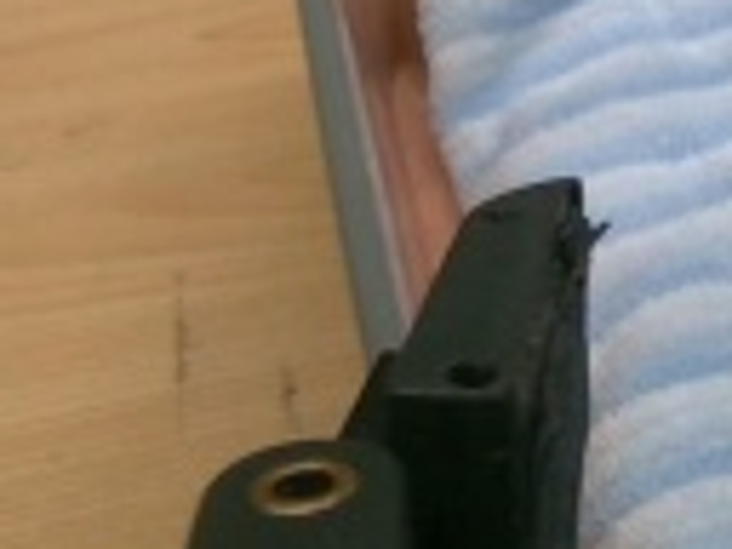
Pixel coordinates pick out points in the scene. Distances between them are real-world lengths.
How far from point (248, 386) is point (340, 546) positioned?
0.20 metres

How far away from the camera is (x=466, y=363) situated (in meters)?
0.08

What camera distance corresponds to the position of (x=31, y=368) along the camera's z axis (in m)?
0.28

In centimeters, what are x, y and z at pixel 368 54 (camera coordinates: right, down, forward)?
(0.2, -4.7, 27.0)

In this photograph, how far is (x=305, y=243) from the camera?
0.28 m

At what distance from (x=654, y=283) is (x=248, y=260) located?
0.320 feet

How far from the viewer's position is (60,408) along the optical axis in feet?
0.88

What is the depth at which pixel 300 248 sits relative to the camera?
285 mm

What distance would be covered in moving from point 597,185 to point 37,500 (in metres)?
0.12

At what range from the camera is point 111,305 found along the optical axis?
0.933 feet

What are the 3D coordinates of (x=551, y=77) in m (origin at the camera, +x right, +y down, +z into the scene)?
(0.041, -0.043, 0.270)

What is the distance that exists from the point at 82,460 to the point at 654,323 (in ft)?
0.38

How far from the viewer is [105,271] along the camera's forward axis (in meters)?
0.29

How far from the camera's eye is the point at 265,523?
0.228 feet

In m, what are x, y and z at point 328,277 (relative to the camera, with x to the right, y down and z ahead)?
(-0.007, 0.000, 0.279)

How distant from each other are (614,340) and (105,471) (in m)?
0.10

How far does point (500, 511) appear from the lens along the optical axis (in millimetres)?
74
